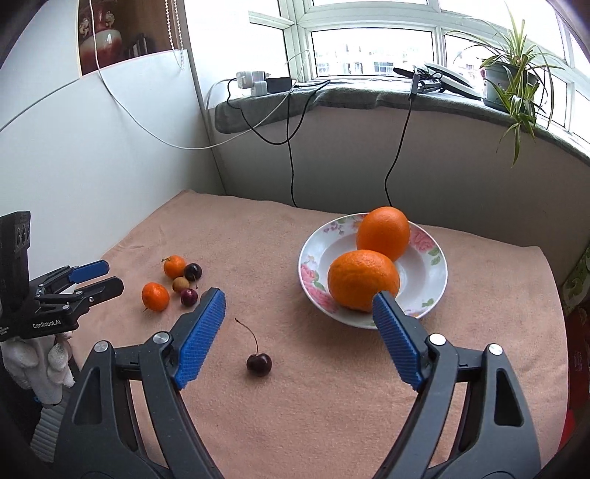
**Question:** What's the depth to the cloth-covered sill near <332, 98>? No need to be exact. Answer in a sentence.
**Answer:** The cloth-covered sill near <332, 98> lies at roughly 39 cm from the camera.

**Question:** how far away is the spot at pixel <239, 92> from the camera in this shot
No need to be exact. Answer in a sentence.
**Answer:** The estimated depth of the spot at pixel <239, 92> from the camera is 55 cm.

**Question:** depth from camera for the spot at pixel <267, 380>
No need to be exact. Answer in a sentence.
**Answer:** The estimated depth of the spot at pixel <267, 380> from the camera is 19 cm.

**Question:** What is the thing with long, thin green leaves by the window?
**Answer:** A potted plant

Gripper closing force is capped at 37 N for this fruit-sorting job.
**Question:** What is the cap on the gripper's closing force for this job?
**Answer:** The closing force is capped at 37 N.

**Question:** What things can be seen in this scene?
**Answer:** There are oranges, a floral plate, small fruits, cherries, a potted plant, cables, a window and robot grippers.

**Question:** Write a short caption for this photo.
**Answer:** Robot grippers reach over a cloth-covered table set with fruit beside a bright window.

